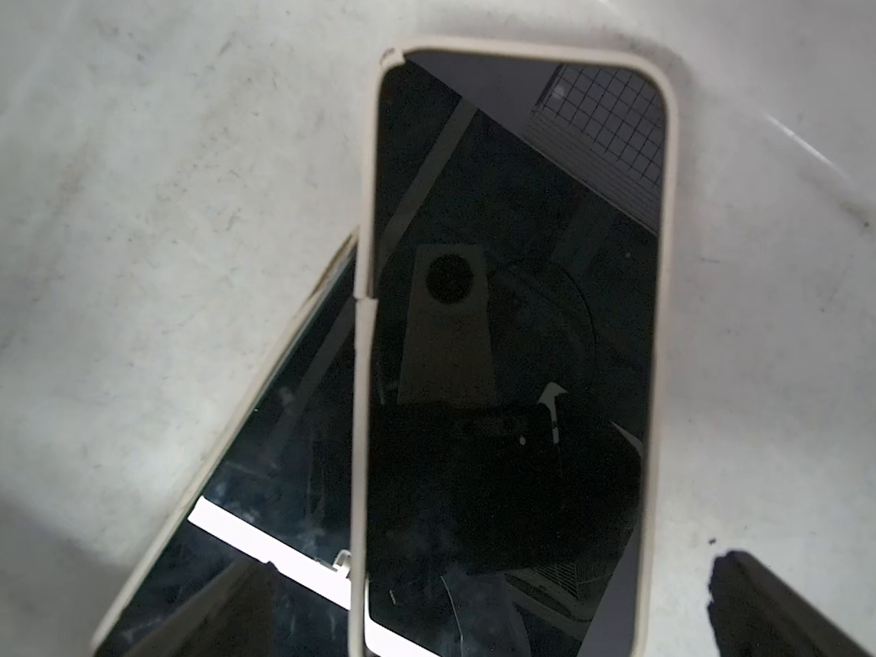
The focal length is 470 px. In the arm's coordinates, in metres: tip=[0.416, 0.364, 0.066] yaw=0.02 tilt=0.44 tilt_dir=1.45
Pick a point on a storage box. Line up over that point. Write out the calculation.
Storage box: at (46, 197)
Spot straight below the gripper: (483, 509)
Error right in the picture ≈ -0.117 m
Error up in the picture ≈ 0.079 m
Picture right, in the arm's axes = (cos(yaw), sin(yaw)) = (cos(0.02), sin(0.02)) = (1.000, 0.020)
Picture up, in the arm's axes = (-sin(yaw), cos(yaw)) = (-0.020, 1.000)
Move = error right * picture right + error up * picture up = -0.117 * (1.000, 0.020) + 0.079 * (-0.020, 1.000) = (-0.119, 0.077) m
Goal = tip + move = (0.416, 0.364) + (-0.119, 0.077) = (0.297, 0.441) m
Length of the move = sqrt((-0.119)^2 + 0.077^2) = 0.142 m
Lined up before moving (within 0.02 m)? 0.142 >= 0.02, so no
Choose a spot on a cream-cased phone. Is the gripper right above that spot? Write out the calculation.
Cream-cased phone: at (507, 370)
Spot straight below the gripper: (483, 509)
Error right in the picture ≈ 0.007 m
Error up in the picture ≈ 0.037 m
Picture right, in the arm's axes = (cos(yaw), sin(yaw)) = (cos(0.02), sin(0.02)) = (1.000, 0.020)
Picture up, in the arm's axes = (-sin(yaw), cos(yaw)) = (-0.020, 1.000)
Move = error right * picture right + error up * picture up = 0.007 * (1.000, 0.020) + 0.037 * (-0.020, 1.000) = (0.006, 0.037) m
Goal = tip + move = (0.416, 0.364) + (0.006, 0.037) = (0.422, 0.401) m
Length of the move = sqrt(0.006^2 + 0.037^2) = 0.037 m
Lined up (within 0.02 m)? 0.037 >= 0.02, so no
